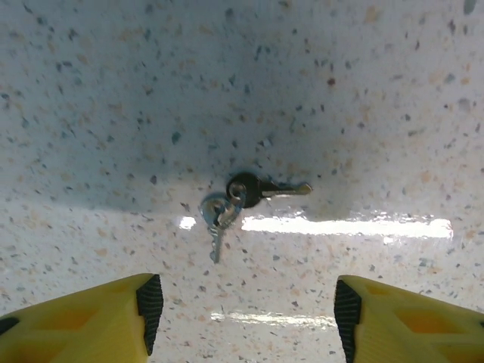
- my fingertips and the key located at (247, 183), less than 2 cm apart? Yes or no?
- no
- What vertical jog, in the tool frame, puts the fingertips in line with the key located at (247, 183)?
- up 2.4 cm
